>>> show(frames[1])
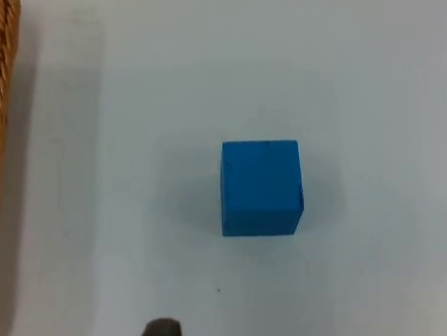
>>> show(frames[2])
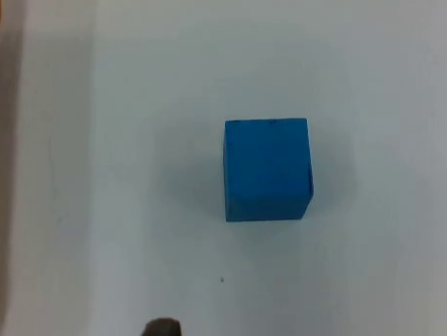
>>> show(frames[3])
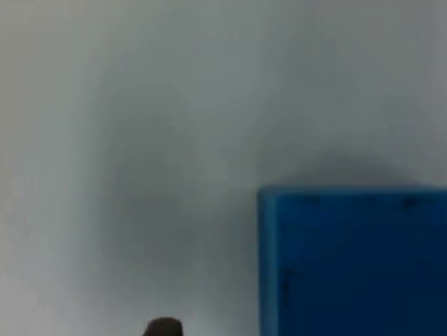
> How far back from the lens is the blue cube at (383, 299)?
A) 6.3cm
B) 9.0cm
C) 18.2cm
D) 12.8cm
D
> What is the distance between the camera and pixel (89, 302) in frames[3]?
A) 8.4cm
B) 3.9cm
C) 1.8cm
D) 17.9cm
D
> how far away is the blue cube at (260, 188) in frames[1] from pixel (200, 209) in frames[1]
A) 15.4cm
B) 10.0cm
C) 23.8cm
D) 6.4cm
D
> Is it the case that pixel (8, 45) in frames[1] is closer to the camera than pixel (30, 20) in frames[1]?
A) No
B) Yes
B
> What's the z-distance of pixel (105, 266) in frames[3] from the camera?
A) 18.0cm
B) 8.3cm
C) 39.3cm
A
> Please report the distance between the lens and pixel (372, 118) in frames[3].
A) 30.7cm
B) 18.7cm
B
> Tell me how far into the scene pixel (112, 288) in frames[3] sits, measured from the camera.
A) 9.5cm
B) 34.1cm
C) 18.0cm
C
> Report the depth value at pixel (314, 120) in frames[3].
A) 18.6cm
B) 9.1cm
A
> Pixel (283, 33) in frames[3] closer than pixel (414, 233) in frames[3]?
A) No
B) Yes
A
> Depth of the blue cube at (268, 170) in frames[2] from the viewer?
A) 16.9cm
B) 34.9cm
B
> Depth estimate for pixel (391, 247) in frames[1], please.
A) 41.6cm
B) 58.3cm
A
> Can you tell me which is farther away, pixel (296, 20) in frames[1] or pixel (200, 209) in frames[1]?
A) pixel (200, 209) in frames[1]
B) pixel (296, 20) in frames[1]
B
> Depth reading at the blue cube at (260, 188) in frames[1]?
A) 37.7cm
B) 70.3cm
A
